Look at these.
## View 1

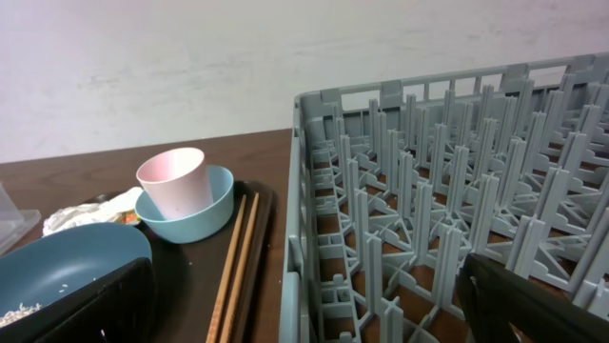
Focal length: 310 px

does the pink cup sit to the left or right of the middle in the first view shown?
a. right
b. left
b
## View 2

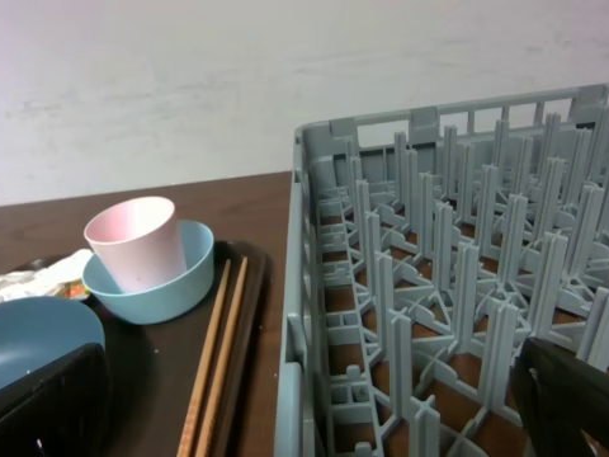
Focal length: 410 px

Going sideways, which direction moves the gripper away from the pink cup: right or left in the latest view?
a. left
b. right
b
